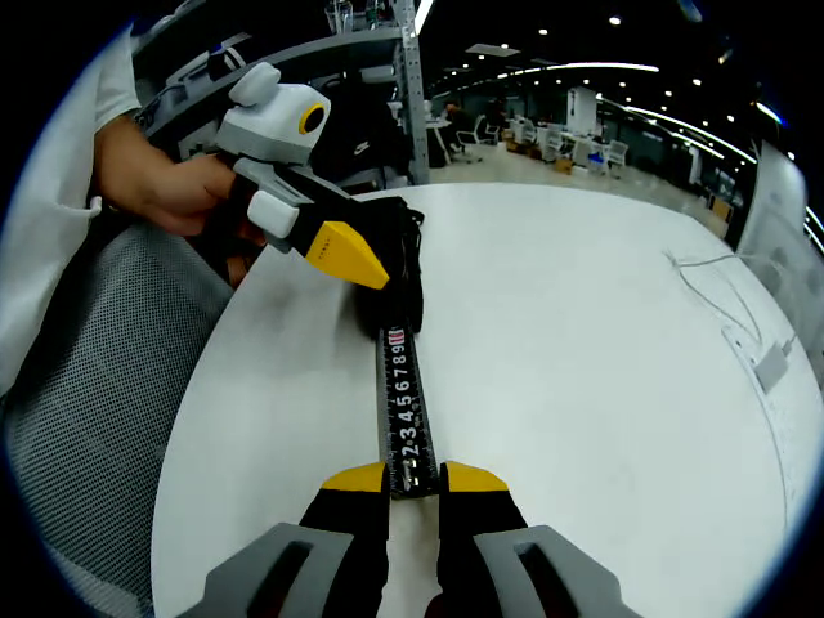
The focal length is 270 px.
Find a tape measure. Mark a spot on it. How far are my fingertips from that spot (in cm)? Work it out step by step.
Where the fingertips would meet: pixel (423, 452), depth ~ 12.5 cm
Tape measure: pixel (407, 453), depth ~ 11.4 cm
Forward = object depth - fingertip depth = 11.4 - 12.5 = -1.1 cm
Right of the fingertips ~ -0.7 cm
Down from the fingertips ~ -0.5 cm
Distance = sqrt(forward**2 + right**2 + down**2) = sqrt((-1.1)**2 + (-0.7)**2 + (-0.5)**2) = 1.4 cm
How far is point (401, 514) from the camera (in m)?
0.111
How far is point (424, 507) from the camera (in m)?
0.113
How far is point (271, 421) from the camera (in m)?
0.148
